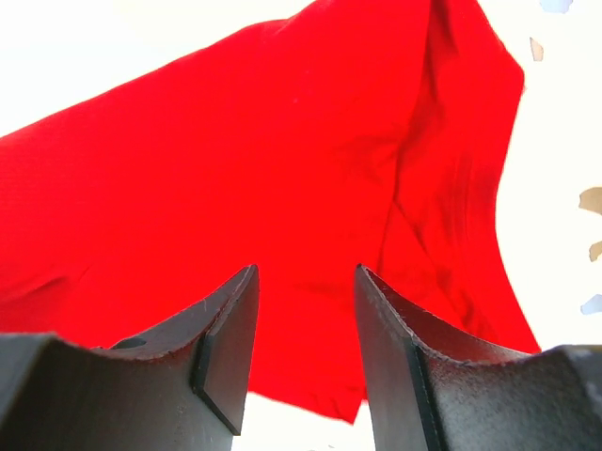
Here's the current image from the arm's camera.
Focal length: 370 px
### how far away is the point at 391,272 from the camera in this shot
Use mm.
It's about 203 millimetres away.

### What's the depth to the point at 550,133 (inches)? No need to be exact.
Looks like 7 inches.

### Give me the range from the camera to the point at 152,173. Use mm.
It's about 212 millimetres away.

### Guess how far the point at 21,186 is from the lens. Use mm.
That's 232 millimetres.

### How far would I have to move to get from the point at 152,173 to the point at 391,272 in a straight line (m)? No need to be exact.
roughly 0.15 metres

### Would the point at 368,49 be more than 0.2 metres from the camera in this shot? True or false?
false

